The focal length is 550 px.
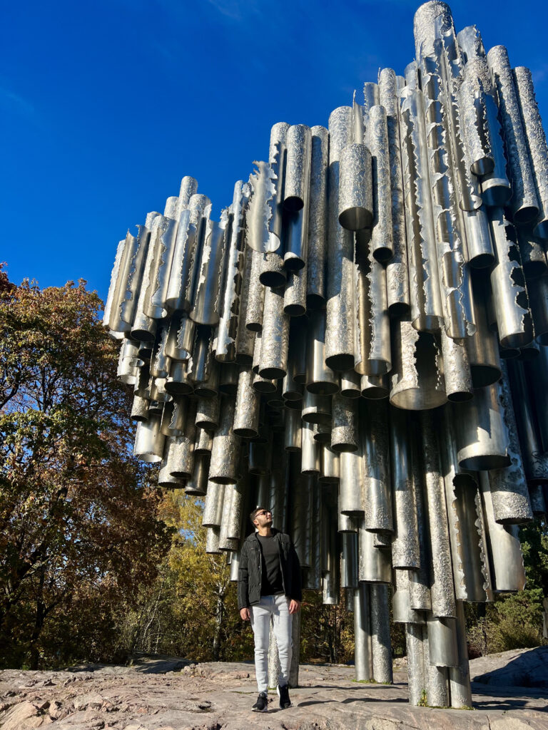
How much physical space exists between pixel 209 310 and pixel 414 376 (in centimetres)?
330

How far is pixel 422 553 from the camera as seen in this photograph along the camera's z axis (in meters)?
6.91

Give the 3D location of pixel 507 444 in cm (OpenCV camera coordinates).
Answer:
(269, 92, 627)

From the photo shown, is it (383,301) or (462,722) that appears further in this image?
(383,301)

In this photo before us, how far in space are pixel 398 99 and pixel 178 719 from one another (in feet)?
27.1

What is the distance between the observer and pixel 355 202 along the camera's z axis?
6.70m

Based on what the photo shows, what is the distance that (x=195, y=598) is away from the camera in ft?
90.3

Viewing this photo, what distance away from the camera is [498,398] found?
6410mm

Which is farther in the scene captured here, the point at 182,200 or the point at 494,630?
the point at 494,630

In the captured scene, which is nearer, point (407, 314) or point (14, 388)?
point (407, 314)

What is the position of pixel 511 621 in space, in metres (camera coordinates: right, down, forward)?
(10.09, 10.94, 23.19)

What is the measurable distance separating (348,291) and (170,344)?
2.99 metres

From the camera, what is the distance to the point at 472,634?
3259 centimetres

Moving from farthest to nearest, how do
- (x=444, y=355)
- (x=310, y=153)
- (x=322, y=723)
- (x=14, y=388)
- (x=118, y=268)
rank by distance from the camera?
(x=14, y=388) > (x=118, y=268) > (x=310, y=153) > (x=444, y=355) > (x=322, y=723)

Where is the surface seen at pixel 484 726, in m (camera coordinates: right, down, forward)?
(1.98, 3.39, 5.11)

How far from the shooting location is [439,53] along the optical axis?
300 inches

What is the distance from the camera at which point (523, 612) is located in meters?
28.3

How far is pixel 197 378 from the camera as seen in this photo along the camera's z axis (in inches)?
328

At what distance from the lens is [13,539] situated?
15.2 metres

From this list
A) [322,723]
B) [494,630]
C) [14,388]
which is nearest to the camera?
[322,723]

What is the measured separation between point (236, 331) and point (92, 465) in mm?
10745

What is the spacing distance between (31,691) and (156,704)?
2.92 meters

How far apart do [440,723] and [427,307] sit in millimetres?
4162
